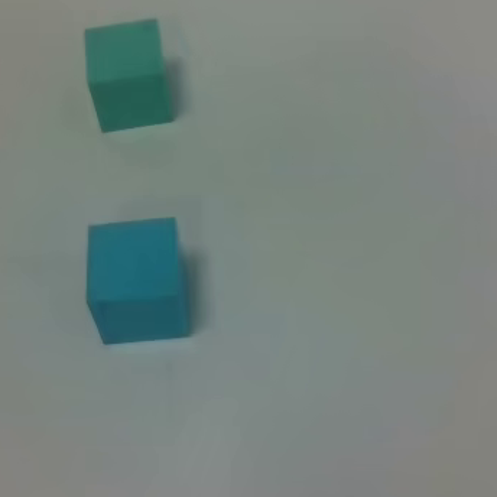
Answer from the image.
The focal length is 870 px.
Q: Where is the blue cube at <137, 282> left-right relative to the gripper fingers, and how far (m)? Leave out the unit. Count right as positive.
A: -0.019
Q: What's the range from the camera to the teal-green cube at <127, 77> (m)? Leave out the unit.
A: 0.454
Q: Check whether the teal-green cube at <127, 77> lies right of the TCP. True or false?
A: False.
